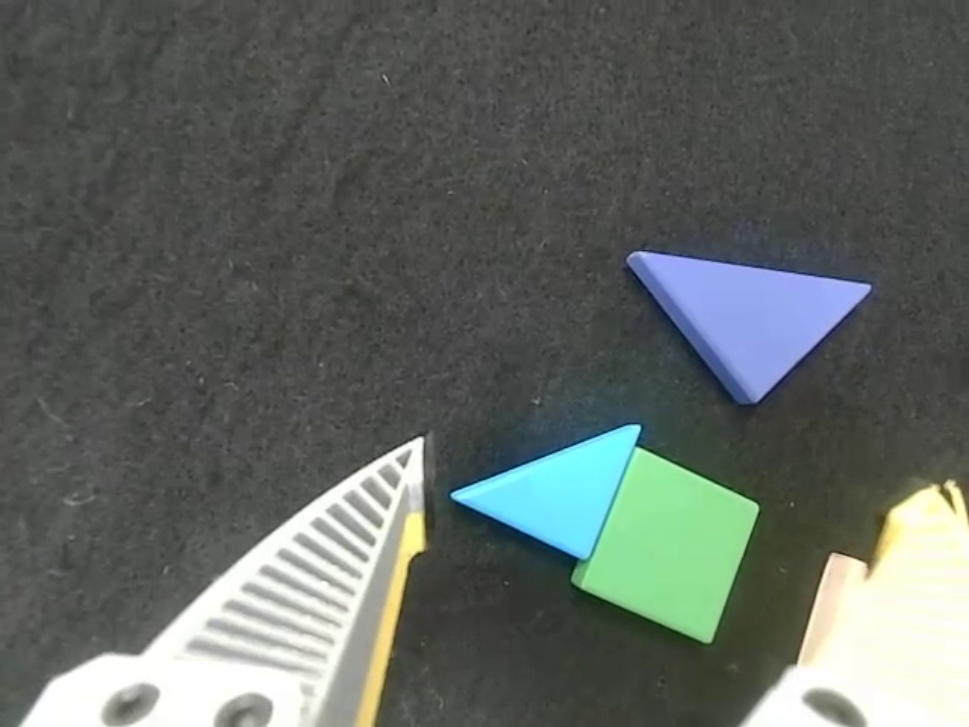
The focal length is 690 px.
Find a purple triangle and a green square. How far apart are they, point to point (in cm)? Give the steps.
Purple triangle: at (750, 311), depth ≈ 16.9 cm
Green square: at (666, 546), depth ≈ 15.7 cm
Offset in the image plane ≈ 5.9 cm
Depth offset = 16.9 − 15.7 = 1.2 cm
Straight-line distance = √(offset in the image plane² + depth offset²) = √(5.9² + 1.2²) = 6.0 cm
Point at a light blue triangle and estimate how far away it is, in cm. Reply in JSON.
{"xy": [553, 491], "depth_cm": 15.3}
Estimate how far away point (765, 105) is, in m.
0.18
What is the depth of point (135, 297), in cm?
14.9
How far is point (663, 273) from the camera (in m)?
0.17
